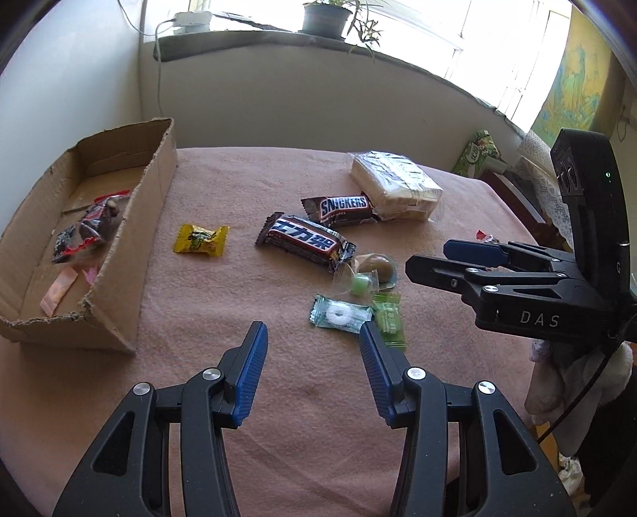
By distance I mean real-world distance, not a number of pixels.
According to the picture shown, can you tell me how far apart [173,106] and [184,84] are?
0.237 feet

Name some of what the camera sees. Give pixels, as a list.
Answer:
- painting (573, 75)
- potted plant (326, 18)
- sunny windowsill (278, 39)
- grey sill (254, 37)
- window (497, 51)

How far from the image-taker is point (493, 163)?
2.449 ft

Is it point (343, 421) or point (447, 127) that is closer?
point (343, 421)

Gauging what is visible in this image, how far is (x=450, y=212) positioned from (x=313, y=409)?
1.021 ft

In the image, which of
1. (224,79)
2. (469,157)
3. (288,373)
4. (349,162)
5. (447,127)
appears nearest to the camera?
(288,373)

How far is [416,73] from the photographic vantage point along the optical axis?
0.551 meters

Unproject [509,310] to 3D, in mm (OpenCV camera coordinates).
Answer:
(86, 20, 82)

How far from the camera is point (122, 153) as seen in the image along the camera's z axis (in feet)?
0.732

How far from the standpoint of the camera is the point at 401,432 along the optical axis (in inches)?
5.00

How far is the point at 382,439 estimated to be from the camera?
123 mm

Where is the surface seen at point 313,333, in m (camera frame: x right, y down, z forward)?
(-0.001, 0.047, 0.164)

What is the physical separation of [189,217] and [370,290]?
0.578 ft

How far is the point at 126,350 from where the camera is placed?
11.4 centimetres

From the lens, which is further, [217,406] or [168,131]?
[168,131]

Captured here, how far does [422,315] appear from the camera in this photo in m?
0.190

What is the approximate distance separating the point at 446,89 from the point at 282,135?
1.979 feet

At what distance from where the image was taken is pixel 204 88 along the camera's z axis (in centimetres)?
48.6
